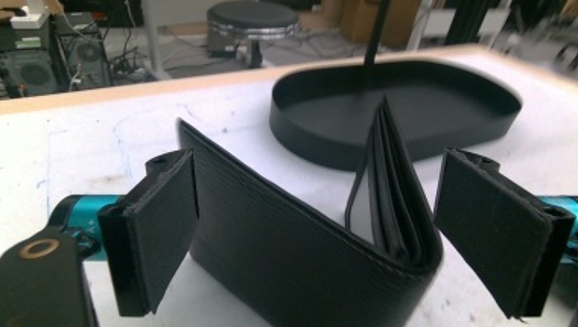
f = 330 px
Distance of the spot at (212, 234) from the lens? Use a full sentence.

The spot at (212, 234) has a depth from the camera of 17 centimetres.

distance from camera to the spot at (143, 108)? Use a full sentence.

In this image, the depth of the spot at (143, 108) is roughly 34 centimetres.

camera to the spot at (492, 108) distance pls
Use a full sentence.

Measured from the camera, the spot at (492, 108) is 40 centimetres away.

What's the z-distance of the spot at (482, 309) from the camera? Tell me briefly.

The spot at (482, 309) is at a depth of 19 centimetres.

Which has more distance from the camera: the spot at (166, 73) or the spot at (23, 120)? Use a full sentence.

Of the spot at (23, 120) and the spot at (166, 73), the one sitting further away is the spot at (166, 73).

